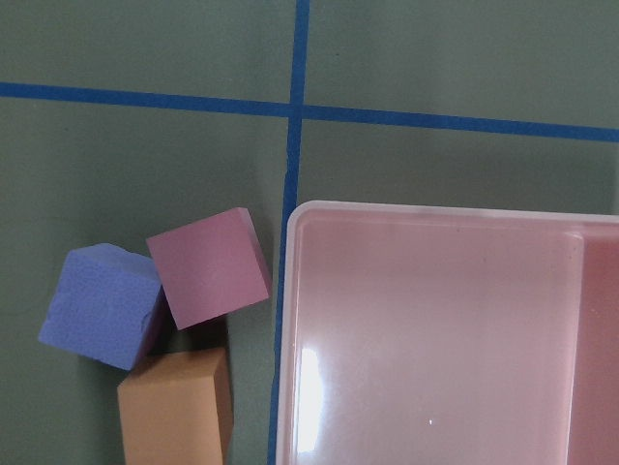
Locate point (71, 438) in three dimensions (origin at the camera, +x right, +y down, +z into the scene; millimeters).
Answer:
(-181, 157, 337)

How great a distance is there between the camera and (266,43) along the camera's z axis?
1.085 feet

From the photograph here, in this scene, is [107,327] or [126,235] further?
[126,235]

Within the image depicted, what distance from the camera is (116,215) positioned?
0.33 m

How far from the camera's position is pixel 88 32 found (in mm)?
322

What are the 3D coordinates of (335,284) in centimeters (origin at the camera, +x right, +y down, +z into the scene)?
(1.9, 4.1, 34.2)

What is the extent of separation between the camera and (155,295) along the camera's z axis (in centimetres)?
27.5

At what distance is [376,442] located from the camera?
1.149 feet

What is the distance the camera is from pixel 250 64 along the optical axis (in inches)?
13.02

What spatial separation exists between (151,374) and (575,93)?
1.232 ft

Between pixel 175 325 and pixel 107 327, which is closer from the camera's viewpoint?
pixel 107 327

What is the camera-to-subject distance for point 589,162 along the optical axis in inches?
13.79

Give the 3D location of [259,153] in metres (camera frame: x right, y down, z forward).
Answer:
(-0.037, -0.058, 0.334)

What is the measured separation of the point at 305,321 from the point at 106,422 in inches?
6.64

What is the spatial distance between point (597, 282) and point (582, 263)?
0.060ft

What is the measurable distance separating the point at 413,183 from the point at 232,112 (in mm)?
147

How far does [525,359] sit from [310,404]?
0.571 ft

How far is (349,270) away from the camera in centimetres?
34.3

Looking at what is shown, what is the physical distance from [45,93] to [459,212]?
299mm

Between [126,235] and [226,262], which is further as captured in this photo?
[126,235]

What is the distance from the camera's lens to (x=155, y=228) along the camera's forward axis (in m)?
0.33
